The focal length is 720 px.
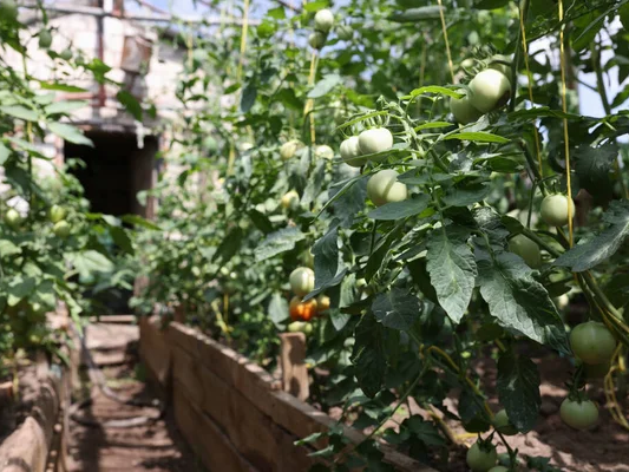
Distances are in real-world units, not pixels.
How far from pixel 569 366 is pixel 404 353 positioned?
41.6 inches

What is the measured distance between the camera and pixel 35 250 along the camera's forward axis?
2.20 m

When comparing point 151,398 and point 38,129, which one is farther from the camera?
point 151,398

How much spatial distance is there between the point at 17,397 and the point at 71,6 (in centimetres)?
436

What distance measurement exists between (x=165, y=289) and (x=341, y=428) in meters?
2.39

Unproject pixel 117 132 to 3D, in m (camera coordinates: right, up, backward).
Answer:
(-1.72, 0.90, -6.34)

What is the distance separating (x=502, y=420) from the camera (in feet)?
4.18

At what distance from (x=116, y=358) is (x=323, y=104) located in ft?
12.4

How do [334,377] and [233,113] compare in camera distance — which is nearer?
[334,377]

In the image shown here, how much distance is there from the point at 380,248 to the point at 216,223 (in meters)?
2.01

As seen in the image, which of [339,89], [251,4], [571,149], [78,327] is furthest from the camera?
[251,4]

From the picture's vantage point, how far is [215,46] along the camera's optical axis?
3.05 meters

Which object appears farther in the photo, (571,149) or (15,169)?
(15,169)

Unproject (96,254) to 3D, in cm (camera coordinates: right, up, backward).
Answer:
(-68, -6, -227)

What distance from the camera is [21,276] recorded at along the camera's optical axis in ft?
6.79

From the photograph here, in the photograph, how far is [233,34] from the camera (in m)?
3.02

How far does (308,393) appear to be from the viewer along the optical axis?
6.81ft

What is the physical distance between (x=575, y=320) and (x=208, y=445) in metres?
1.58

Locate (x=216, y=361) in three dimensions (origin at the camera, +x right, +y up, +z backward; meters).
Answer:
(-0.39, -0.50, -2.87)

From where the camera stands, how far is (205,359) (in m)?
3.06

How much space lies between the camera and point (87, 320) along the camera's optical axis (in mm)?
4072

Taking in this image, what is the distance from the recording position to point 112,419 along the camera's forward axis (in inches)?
157

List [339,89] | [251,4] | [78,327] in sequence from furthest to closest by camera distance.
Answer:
[251,4], [78,327], [339,89]
